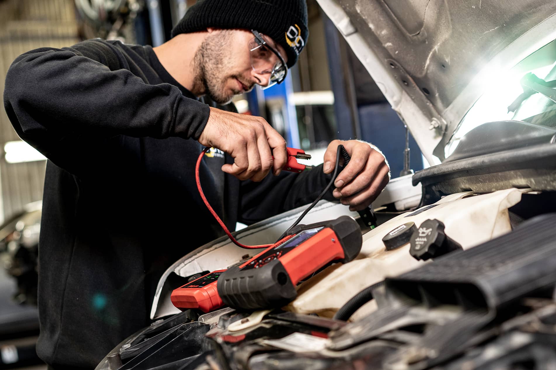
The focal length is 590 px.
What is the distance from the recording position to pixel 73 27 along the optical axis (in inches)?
444

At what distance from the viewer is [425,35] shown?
1.60 meters

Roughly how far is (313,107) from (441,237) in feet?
18.6

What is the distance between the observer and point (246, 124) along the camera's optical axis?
3.92ft

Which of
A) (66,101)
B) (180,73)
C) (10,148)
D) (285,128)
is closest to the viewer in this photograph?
(66,101)

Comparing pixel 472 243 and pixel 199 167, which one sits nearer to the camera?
pixel 472 243

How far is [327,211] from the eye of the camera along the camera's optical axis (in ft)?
5.03

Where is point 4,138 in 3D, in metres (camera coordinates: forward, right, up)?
(10.85, -4.96, 0.85)

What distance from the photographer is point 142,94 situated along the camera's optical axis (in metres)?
1.21

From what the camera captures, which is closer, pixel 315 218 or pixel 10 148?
pixel 315 218

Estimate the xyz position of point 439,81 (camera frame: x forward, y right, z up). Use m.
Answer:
(1.63, 0.45, 0.29)

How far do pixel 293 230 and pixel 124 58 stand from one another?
76 centimetres

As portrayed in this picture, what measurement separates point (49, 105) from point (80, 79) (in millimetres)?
84

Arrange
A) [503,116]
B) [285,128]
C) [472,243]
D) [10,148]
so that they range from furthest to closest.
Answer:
[10,148] > [285,128] > [503,116] > [472,243]

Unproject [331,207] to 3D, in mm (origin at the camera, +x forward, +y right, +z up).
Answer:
(1539, 141, -59)

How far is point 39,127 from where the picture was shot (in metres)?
1.26

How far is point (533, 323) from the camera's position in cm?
55

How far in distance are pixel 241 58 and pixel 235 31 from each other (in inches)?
3.4

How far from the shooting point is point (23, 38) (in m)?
11.0

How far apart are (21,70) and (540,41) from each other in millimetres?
1167

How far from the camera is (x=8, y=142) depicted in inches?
429

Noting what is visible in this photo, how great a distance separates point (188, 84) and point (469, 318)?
1.41m

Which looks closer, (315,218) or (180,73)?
(315,218)
